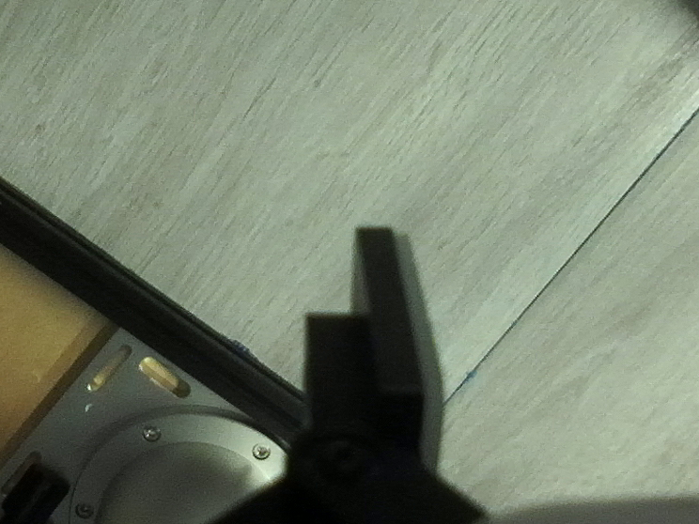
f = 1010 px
Please tell me the depth of point x=584, y=6 as seen from the camera. (Unit: m) Leave out the unit.
0.471
checking depth order, point x=599, y=513 or point x=38, y=330 nearer the camera?
point x=599, y=513
distance camera point x=656, y=49
(Unit: m) Leave out the unit.
0.478
distance from camera to point x=176, y=215 in m? Leave out the unit.
0.482
Range to point x=62, y=400 in m? Leave out the unit.
0.451
How far is point x=35, y=210 from where the picture was taken in m? Leave out the unit.
0.454
Distance of point x=599, y=513 relative to point x=38, y=330 in m? Leave out the unit.
0.411
Distance, point x=176, y=215 to point x=62, y=400 in m? Leave out the unit.
0.102
